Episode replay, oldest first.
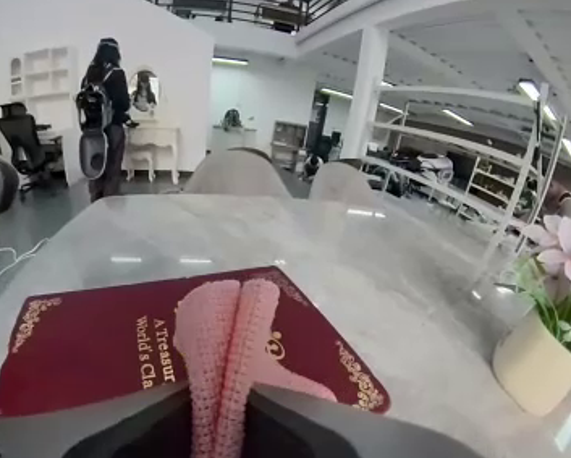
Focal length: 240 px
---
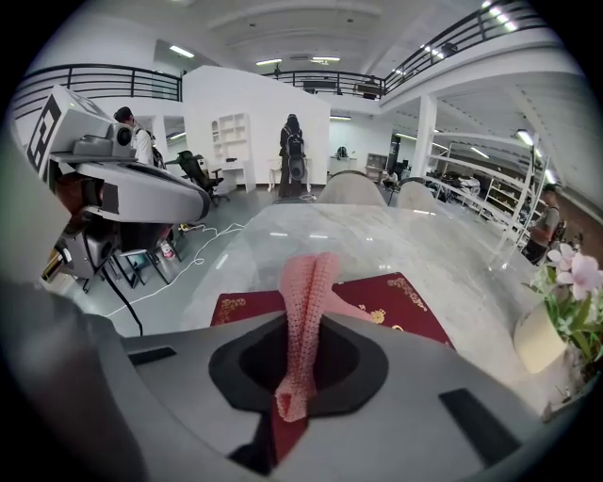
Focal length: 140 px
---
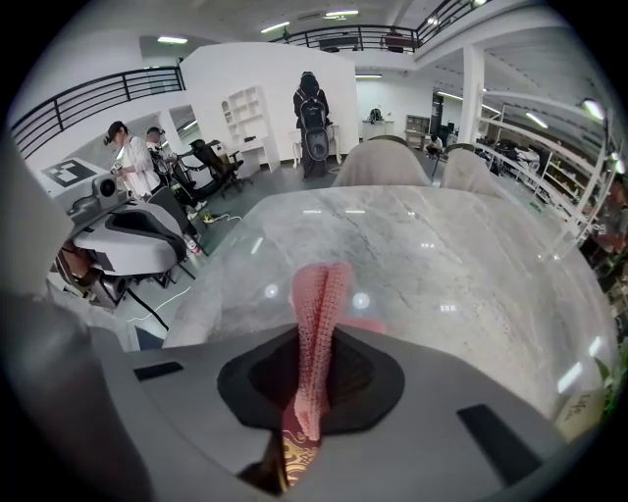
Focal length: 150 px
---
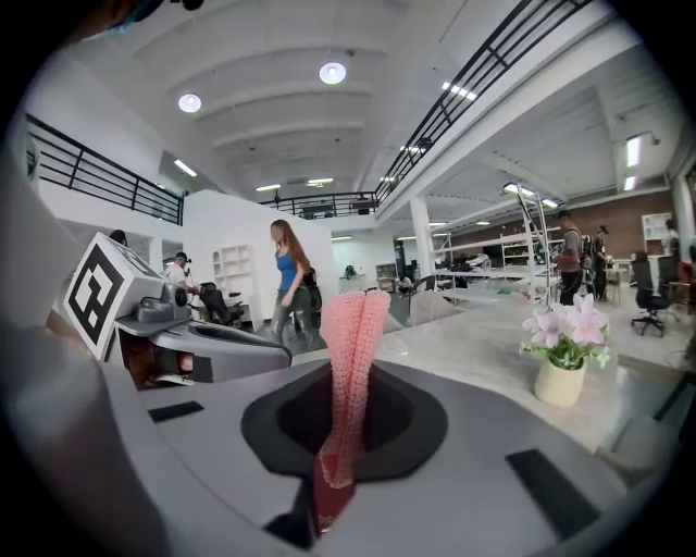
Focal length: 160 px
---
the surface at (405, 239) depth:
230.0 in
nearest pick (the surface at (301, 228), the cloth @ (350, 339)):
The cloth @ (350, 339)
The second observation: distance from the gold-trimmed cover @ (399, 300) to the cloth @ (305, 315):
4.5 in
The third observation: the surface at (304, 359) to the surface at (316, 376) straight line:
0.5 in
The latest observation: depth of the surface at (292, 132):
144.2 in
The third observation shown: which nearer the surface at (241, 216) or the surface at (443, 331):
The surface at (443, 331)
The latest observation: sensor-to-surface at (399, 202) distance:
146.9 in
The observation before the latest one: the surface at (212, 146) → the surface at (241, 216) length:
107.1 in
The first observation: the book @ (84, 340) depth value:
4.1 in
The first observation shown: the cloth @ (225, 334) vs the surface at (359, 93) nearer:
The cloth @ (225, 334)
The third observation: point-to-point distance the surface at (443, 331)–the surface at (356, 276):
4.6 in
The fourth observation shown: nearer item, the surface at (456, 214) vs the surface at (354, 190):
The surface at (456, 214)
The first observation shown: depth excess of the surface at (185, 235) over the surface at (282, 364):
8.2 in
